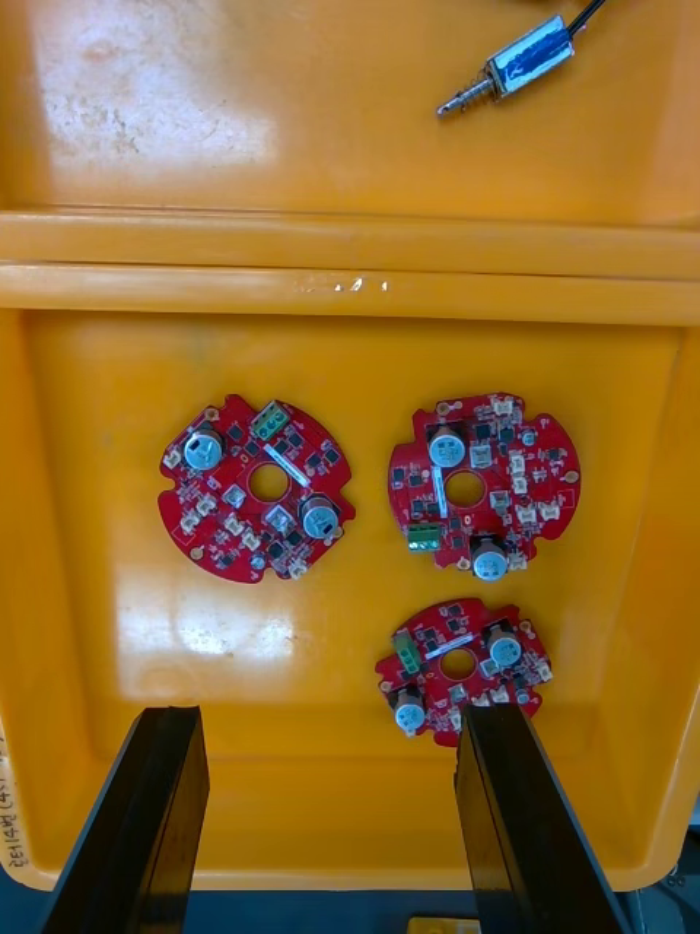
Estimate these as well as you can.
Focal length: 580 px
Q: Estimate the round red circuit boards @ (255,489)'s real width, not how big it looks in the image. Roughly is fine. Use a full sentence.
A: The round red circuit boards @ (255,489) is approximately 92 millimeters in width.
Q: Let me check the distance from the yellow bin @ (175,657) to the round red circuit boards @ (255,489). Roughly is fine. Use a full sentence.
A: Measured point to point, the yellow bin @ (175,657) and the round red circuit boards @ (255,489) are 116 millimeters apart.
